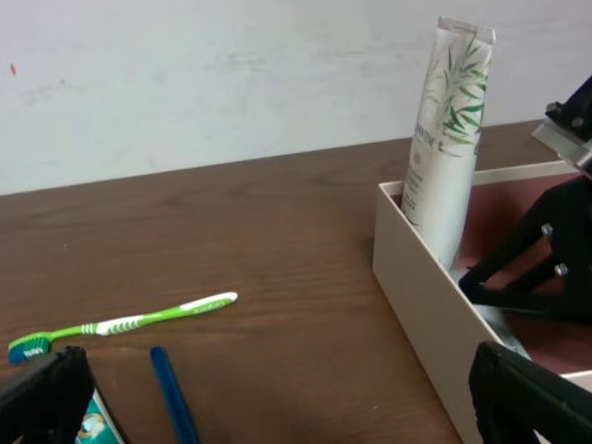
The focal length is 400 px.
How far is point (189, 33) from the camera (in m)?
0.52
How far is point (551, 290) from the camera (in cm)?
25.2
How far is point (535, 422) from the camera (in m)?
0.07
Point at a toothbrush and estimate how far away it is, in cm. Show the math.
Location: (30, 345)
Edge pixels: (8, 353), (231, 292)
Size in pixels = √((231 - 8)² + (353 - 292)²) = 231 px
Actual size ≈ 18.1 cm
Distance = focal length × actual size / size in pixels = 400 × 18.1 / 231 = 31.3 cm
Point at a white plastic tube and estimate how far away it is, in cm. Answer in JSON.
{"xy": [444, 148], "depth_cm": 25.2}
